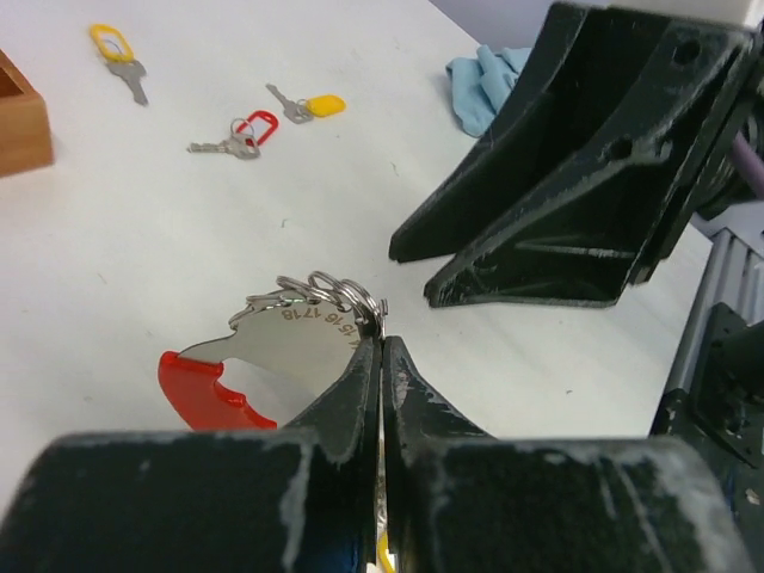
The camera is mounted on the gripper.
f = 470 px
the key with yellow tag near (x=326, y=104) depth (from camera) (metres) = 0.436
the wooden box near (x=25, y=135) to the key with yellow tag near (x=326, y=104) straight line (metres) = 0.244
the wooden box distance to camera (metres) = 0.260
